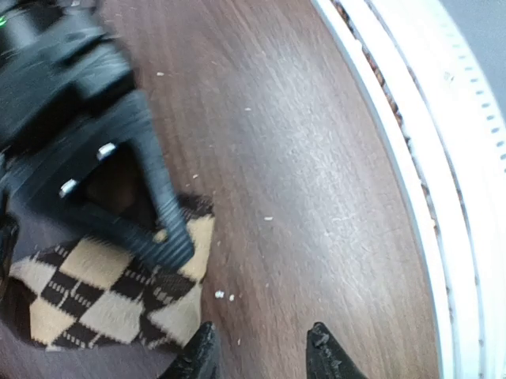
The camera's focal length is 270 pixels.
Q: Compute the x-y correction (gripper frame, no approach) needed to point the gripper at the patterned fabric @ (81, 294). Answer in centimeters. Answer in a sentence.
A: You'd move 11.7 cm to the left and 2.8 cm down.
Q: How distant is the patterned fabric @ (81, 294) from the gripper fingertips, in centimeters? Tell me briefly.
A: About 12.6 cm from the patterned fabric @ (81, 294).
